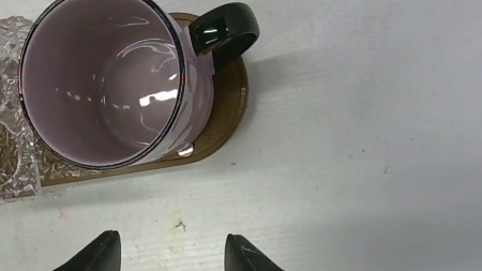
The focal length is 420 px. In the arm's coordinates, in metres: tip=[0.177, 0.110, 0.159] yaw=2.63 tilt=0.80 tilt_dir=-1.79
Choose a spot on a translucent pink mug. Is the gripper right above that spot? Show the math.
Translucent pink mug: at (118, 93)
Where the gripper would land: (239, 191)
Gap right in the picture ≈ -0.076 m
Gap up in the picture ≈ 0.066 m
Picture right, in the arm's axes = (cos(yaw), sin(yaw)) = (cos(2.63), sin(2.63)) = (-0.872, 0.490)
Picture up, in the arm's axes = (-sin(yaw), cos(yaw)) = (-0.490, -0.872)
Move = gap right × picture right + gap up × picture up = -0.076 × (-0.872, 0.490) + 0.066 × (-0.490, -0.872) = (0.034, -0.095) m
Target = tip + move = (0.177, 0.110) + (0.034, -0.095) = (0.211, 0.015) m
Distance to move = √(0.034² + (-0.095)²) = 0.101 m
Lined up (within 0.02 m)? 0.101 ≥ 0.02, so no
